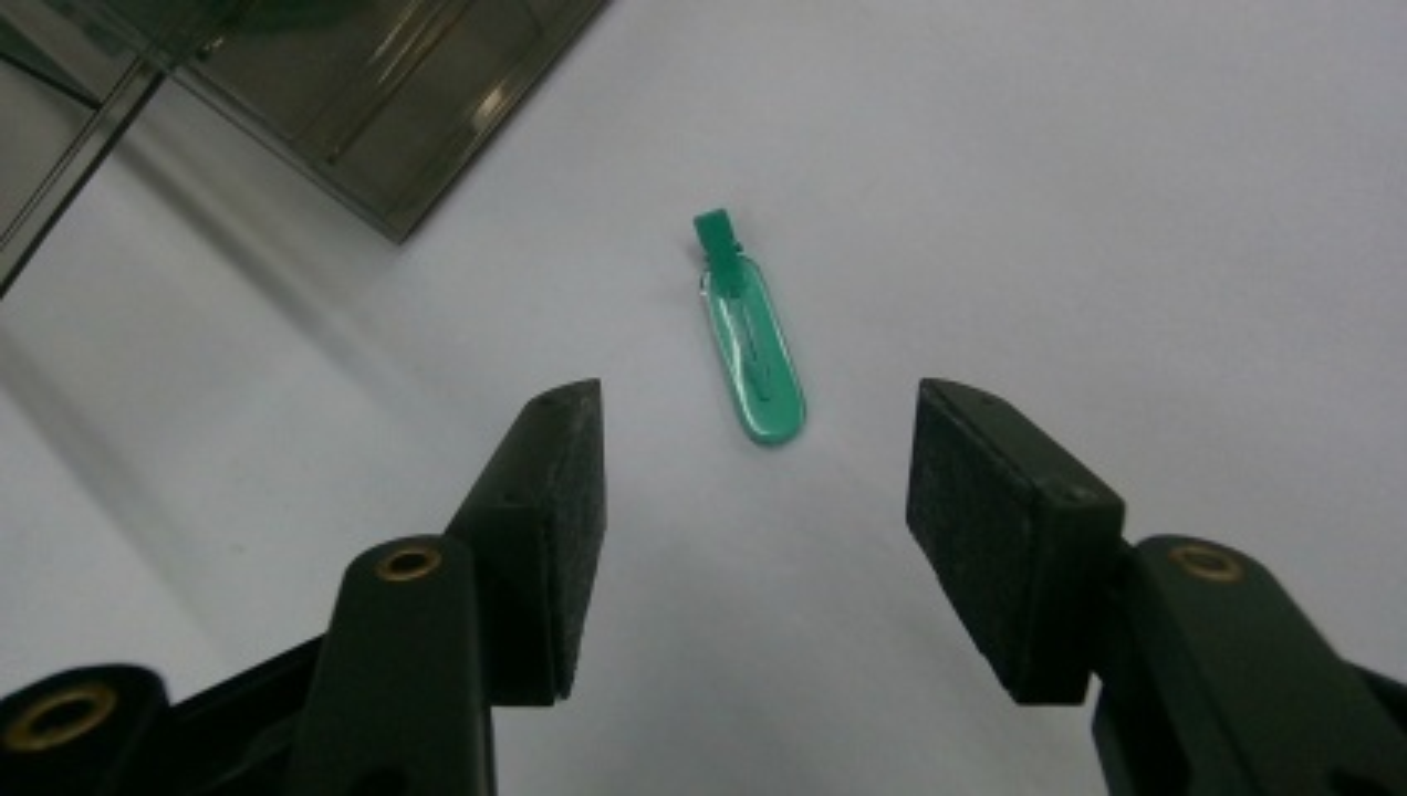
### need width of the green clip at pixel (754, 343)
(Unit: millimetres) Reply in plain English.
The width of the green clip at pixel (754, 343) is 14 mm.

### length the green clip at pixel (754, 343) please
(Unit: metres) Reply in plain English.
Along its longest axis, the green clip at pixel (754, 343) measures 0.054 m.

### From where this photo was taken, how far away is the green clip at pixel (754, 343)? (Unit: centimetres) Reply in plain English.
From the viewpoint of this photo, the green clip at pixel (754, 343) is 16.2 cm away.

